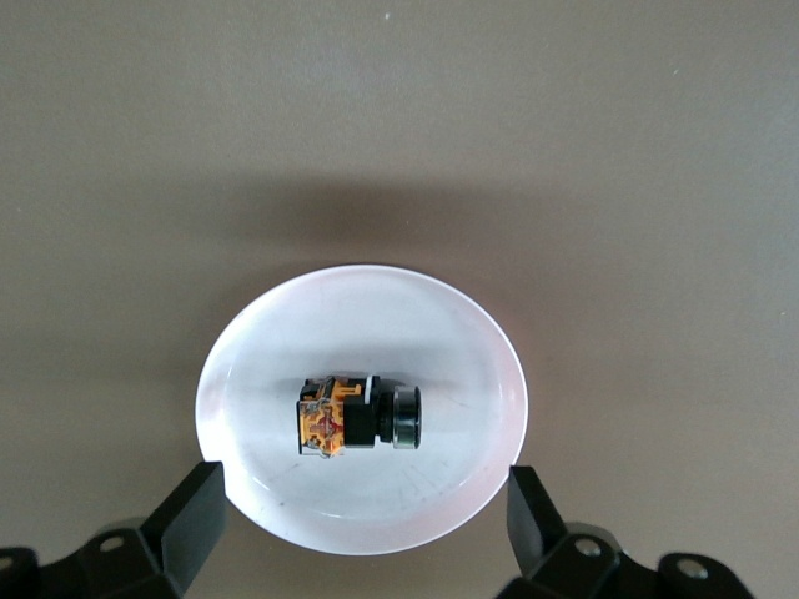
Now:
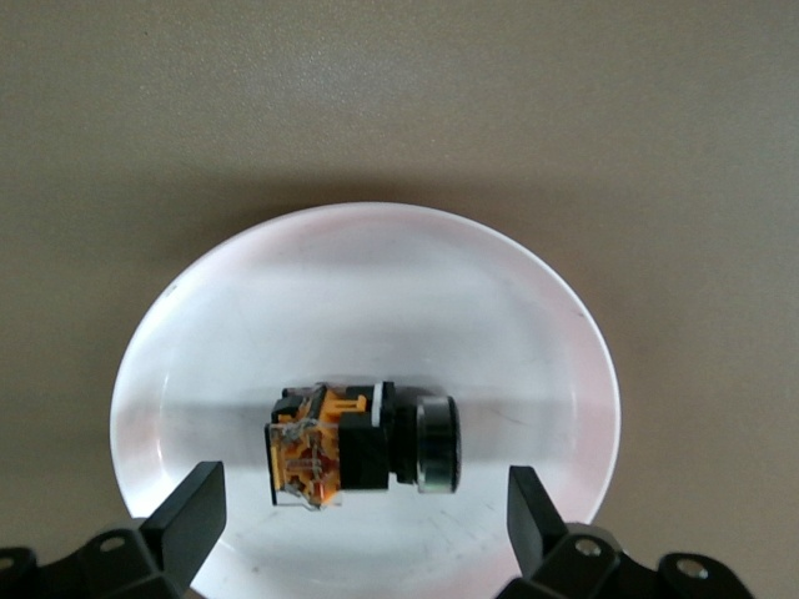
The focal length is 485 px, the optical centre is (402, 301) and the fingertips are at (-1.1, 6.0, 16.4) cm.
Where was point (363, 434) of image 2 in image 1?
[358, 409]
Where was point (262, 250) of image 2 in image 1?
[296, 291]
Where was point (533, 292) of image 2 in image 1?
[473, 320]
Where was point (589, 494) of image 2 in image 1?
[511, 454]
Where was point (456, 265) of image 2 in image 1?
[422, 301]
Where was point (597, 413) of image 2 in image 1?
[516, 402]
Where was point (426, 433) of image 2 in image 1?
[399, 410]
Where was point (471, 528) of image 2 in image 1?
[431, 479]
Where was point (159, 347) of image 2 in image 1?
[227, 351]
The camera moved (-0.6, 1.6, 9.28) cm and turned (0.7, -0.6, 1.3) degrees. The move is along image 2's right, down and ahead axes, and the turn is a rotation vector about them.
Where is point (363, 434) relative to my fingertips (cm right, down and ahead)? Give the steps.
Same point in image 1: (358, 409)
Lens distortion: small
Without the rotation = (358, 409) rotated by (-0.7, 0.6, -1.3) degrees = (366, 416)
Shift in y = 416 - 434 = -18 px
Pixels from centre = 416 - 301 = 115 px
Depth = (focal length * move down - pixels from centre * move ahead) / shift = (485 * 1.6 - 115 * 9.28) / (-18) = (776 - 1067.2) / (-18) = -291.2 / (-18) = 16.2 cm
Right of the camera = (x - centre x) * depth / focal length = (363 - 402) * 16.2 / 485 = -1.3 cm
Down from the camera = (y - centre y) * depth / focal length = (434 - 301) * 16.2 / 485 = 4.4 cm
Offset = (right, down, depth) - fingertips = (-1.3, 4.4, 16.2) - (-1.1, 6.0, 16.4) = (-0.2, -1.6, -0.2) cm
Between the fingers? maybe
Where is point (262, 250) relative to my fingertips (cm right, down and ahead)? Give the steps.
Same point in image 1: (296, 291)
Lens distortion: small
Without the rotation = (296, 291) rotated by (-0.7, 0.6, -1.3) degrees = (301, 299)
Shift in y = 299 - 250 = 49 px
Pixels from centre = 299 - 301 = -2 px
Depth = (focal length * move down - pixels from centre * move ahead) / shift = (485 * 1.6 - (-2) * 9.28) / 49 = (776 - (-18.56)) / 49 = 794.56 / 49 = 16.2 cm
Right of the camera = (x - centre x) * depth / focal length = (262 - 402) * 16.2 / 485 = -4.7 cm
Down from the camera = (y - centre y) * depth / focal length = (250 - 301) * 16.2 / 485 = -1.7 cm
Offset = (right, down, depth) - fingertips = (-4.7, -1.7, 16.2) - (-1.1, 6.0, 16.4) = (-3.6, -7.7, -0.2) cm
Between the fingers? no
